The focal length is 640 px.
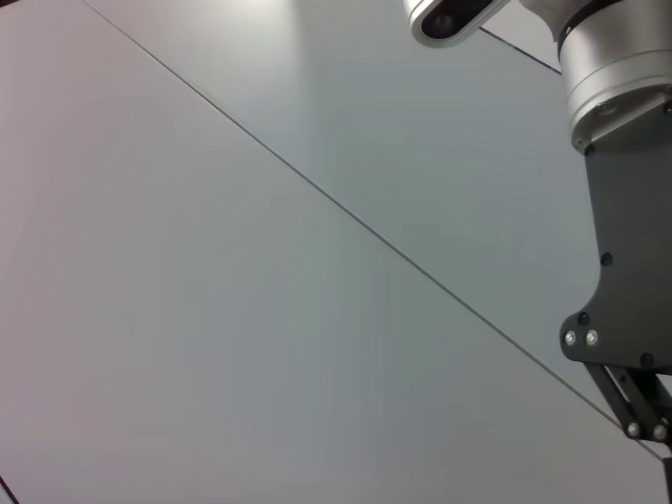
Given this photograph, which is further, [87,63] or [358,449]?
[87,63]

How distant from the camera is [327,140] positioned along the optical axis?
66.1 centimetres

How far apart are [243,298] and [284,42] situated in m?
0.355

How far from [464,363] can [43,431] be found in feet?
1.064

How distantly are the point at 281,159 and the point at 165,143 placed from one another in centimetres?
11.8

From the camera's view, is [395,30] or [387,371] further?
[395,30]

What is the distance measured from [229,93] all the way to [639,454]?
0.515m

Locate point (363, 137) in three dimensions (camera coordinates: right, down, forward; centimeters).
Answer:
(3.6, -12.3, 66.6)

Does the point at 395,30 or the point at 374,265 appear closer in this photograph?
the point at 374,265

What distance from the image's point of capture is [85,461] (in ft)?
1.520

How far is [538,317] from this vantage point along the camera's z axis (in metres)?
0.545

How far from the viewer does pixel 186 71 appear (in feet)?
2.341

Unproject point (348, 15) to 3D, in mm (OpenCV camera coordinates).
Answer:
(24, -295, 792)

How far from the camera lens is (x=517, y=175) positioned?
0.639 metres

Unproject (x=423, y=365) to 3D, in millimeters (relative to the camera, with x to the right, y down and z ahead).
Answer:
(76, 90, 515)

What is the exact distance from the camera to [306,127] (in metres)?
0.671

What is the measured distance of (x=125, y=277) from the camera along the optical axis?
55.2 centimetres

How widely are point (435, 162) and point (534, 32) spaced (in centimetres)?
24.8

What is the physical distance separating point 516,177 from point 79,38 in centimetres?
50.8

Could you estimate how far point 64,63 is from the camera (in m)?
0.708

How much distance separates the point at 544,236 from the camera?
1.952 ft
